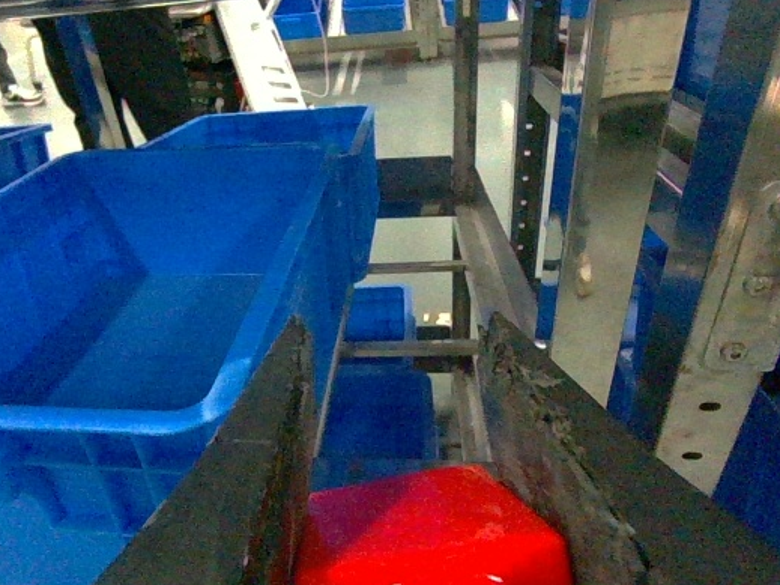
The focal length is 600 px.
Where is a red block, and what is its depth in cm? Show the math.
Pixel: (433, 537)
Opposite edges: (305, 530), (555, 530)
Apparent size = 555 - 305 = 250 px
True size ≈ 3.1 cm
Distance from the camera = focal length · true size / apparent size = 600 · 3.1 / 250 = 7.4 cm
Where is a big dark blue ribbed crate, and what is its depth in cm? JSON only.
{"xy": [65, 310], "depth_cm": 68.5}
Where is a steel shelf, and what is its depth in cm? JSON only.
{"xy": [591, 175], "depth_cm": 28.0}
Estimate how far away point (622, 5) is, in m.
0.237
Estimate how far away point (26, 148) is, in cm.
112.9
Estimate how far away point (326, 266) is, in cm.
57.2
